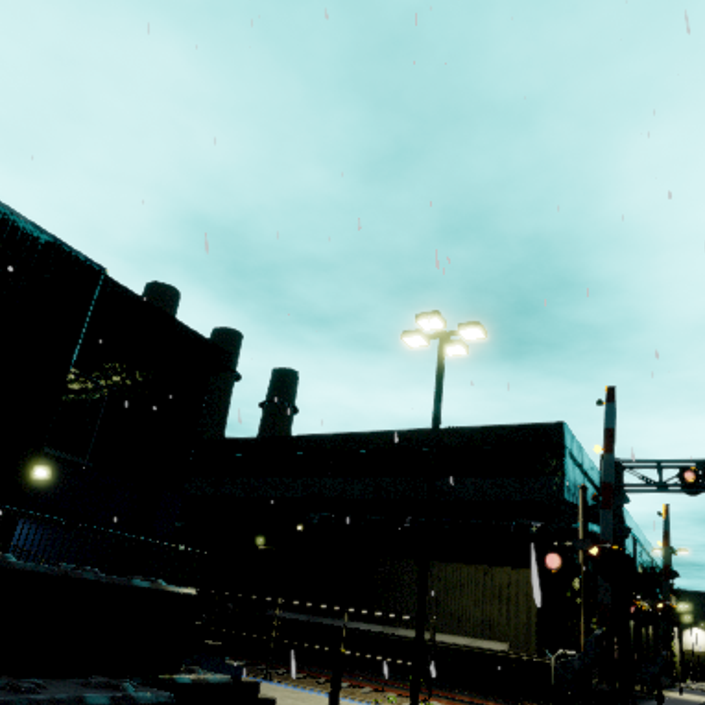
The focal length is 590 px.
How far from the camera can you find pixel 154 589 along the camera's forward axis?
6.83 metres

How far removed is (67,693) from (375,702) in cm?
1189

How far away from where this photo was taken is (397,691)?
1607 centimetres

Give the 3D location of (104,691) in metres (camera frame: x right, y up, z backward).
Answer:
(-2.30, -3.17, -5.34)

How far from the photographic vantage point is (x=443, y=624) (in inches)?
800

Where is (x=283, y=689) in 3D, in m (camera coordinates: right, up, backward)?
(-1.76, -8.69, -14.76)

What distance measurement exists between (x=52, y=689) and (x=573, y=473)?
26113 millimetres

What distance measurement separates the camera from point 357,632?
21574 mm

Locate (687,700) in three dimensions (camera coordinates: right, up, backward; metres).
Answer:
(20.27, -21.26, -35.07)

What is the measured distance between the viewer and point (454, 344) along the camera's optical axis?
1777 centimetres

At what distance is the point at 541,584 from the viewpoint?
1991cm

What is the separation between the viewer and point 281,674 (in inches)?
695

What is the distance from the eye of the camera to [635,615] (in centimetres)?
2120

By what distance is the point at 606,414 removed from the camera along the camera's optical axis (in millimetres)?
13707
